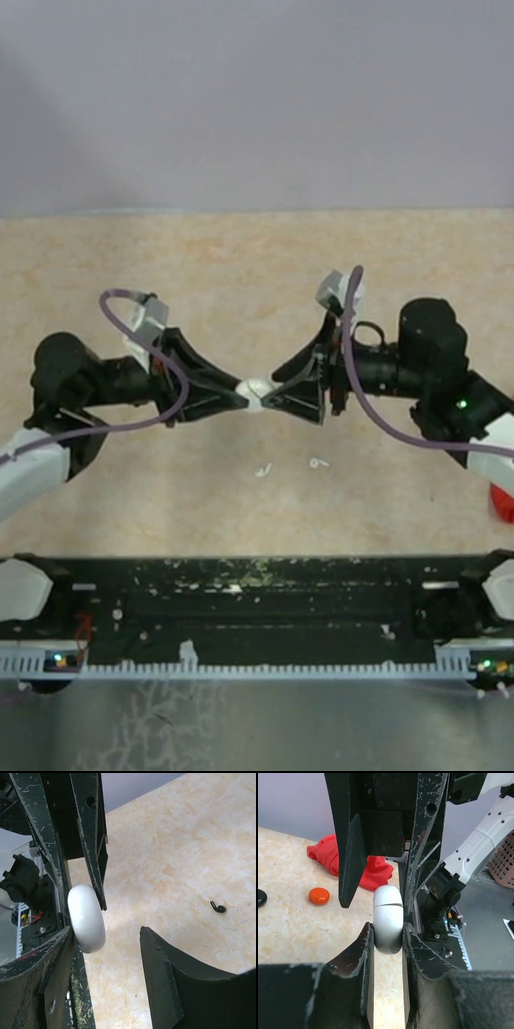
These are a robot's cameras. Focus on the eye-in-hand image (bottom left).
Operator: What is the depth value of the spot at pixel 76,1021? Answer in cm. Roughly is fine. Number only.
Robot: 39
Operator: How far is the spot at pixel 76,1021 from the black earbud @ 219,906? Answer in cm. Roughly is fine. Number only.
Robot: 34
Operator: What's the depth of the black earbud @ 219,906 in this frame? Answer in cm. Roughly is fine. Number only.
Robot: 40
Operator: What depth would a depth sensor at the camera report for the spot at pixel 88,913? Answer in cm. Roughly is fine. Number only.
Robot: 13
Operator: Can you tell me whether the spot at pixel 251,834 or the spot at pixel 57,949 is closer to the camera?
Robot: spot at pixel 57,949
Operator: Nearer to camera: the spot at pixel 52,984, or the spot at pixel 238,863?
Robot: spot at pixel 52,984
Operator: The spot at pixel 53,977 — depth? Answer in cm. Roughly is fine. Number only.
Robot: 9
